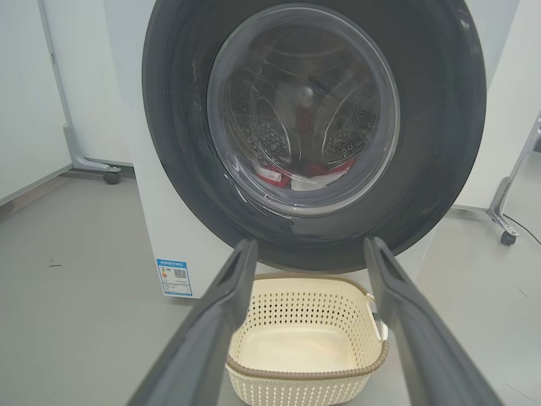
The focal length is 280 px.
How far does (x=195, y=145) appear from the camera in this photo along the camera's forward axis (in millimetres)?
324

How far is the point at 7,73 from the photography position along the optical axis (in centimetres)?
65.4

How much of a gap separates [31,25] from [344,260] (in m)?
0.876

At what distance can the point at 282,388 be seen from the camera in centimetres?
31.8

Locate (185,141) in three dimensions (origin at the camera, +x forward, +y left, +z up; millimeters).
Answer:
(317, 94, 69)

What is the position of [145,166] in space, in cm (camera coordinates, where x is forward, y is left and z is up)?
(40.0, 17.1, 5.1)

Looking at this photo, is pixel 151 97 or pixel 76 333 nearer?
pixel 151 97

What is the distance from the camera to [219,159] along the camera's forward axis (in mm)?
346

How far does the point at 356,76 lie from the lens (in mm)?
312

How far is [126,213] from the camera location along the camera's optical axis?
2.572 ft

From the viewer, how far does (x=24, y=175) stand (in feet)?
2.520

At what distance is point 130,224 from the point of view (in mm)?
748

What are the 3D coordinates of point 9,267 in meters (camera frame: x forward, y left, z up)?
(0.608, 0.536, -0.132)

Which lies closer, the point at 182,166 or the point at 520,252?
the point at 182,166

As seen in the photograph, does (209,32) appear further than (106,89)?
No

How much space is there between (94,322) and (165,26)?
1.690 ft

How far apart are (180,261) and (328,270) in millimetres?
268

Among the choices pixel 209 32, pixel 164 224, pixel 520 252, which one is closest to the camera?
pixel 209 32

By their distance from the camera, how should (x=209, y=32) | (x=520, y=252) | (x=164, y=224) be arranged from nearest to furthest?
(x=209, y=32), (x=164, y=224), (x=520, y=252)

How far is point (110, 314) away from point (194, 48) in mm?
502

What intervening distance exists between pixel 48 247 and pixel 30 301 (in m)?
0.147

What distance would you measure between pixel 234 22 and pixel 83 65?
66.8 cm

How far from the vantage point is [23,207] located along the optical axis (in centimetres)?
76.5
